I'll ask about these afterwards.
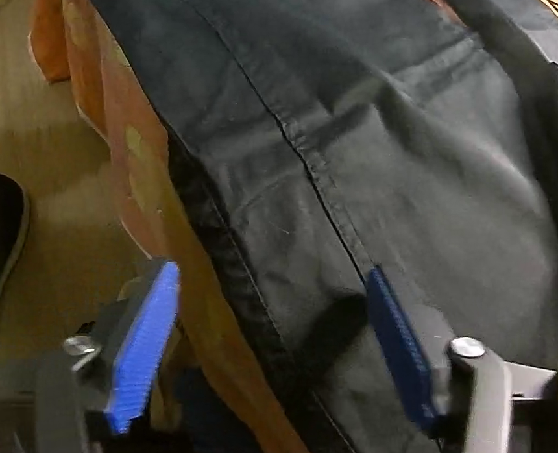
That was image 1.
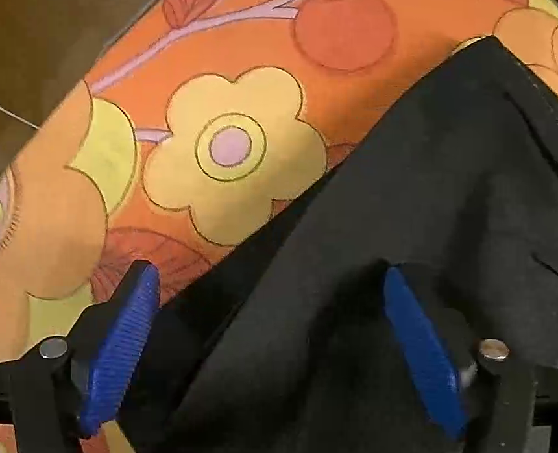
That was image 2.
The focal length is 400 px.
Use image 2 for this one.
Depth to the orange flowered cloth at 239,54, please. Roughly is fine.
Its depth is about 146 mm.
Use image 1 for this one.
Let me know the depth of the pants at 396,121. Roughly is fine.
It's about 165 mm away.
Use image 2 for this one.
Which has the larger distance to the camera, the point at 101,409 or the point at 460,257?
the point at 460,257
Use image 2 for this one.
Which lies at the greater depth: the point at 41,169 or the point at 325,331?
Farther: the point at 41,169
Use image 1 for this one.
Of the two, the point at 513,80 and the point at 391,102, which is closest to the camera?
Should be the point at 391,102.
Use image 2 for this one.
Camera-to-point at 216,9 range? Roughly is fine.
The point at 216,9 sits about 152 mm away.
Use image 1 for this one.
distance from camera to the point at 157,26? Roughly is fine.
The point at 157,26 sits about 162 mm away.
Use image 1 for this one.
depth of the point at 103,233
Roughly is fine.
Looks like 480 mm.
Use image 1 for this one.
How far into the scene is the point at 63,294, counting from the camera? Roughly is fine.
Roughly 437 mm from the viewpoint.
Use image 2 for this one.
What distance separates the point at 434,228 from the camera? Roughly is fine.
Roughly 118 mm from the viewpoint.
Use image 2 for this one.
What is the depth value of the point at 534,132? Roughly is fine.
The camera is 118 mm from the point at 534,132.
